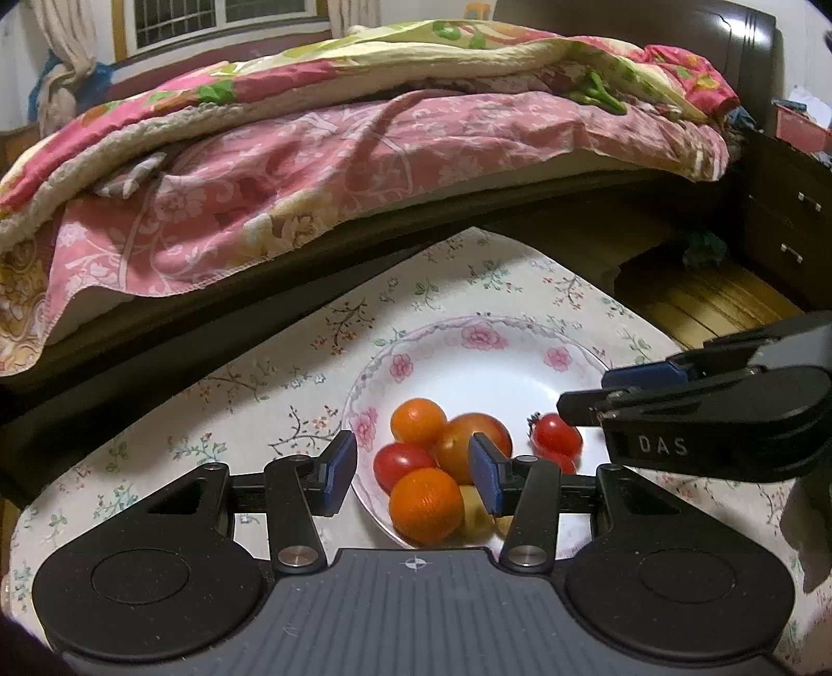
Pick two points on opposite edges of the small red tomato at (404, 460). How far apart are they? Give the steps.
Real size ~ 3.1 cm
Opposite edges: (374, 477), (423, 450)
Apparent size = sqrt((423 - 374)**2 + (477 - 450)**2) = 56 px
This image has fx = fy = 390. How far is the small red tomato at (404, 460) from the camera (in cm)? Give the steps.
Distance = focal length * real size / apparent size = 390 * 3.1 / 56 = 21.6 cm
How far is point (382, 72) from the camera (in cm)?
30.5
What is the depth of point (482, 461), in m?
0.12
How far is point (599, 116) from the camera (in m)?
0.44
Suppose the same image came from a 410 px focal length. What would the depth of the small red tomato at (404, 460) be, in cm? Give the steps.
Distance = focal length * real size / apparent size = 410 * 3.1 / 56 = 22.7 cm
